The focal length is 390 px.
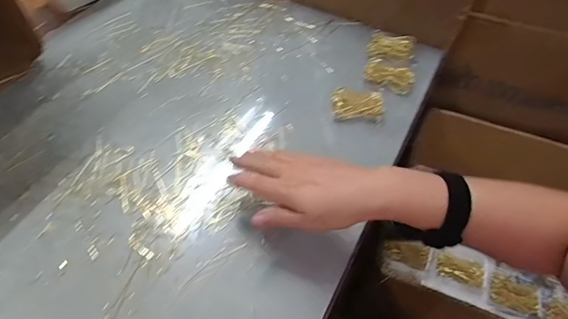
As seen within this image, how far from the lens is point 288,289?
417 mm

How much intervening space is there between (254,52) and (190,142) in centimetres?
21.9

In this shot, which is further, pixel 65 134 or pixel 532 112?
pixel 532 112

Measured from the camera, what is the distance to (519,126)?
75.6 centimetres

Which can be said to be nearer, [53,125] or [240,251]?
[240,251]

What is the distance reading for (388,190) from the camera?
36.1cm

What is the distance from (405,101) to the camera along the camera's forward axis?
23.42 inches

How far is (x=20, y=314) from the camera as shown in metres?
0.385

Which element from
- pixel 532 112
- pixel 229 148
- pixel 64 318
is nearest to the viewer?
pixel 64 318

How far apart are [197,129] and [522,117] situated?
0.601 meters

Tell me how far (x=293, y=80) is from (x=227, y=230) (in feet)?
0.914

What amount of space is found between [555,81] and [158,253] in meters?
0.812

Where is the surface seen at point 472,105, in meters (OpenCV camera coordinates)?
(0.375, -0.107, 0.770)

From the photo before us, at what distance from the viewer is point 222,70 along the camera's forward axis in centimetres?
62.1

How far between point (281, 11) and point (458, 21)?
0.311 m

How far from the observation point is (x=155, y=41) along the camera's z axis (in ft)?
2.124

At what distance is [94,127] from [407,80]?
1.533 feet

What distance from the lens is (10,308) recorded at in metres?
0.389

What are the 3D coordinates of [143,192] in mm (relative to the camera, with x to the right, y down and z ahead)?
(-172, 40, 473)

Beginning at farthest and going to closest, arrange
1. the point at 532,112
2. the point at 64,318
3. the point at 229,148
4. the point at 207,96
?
1. the point at 532,112
2. the point at 207,96
3. the point at 229,148
4. the point at 64,318

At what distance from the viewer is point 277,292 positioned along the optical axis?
412mm

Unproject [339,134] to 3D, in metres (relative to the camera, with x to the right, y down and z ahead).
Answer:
(0.079, -0.035, 0.545)

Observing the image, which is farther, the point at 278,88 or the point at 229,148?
the point at 278,88
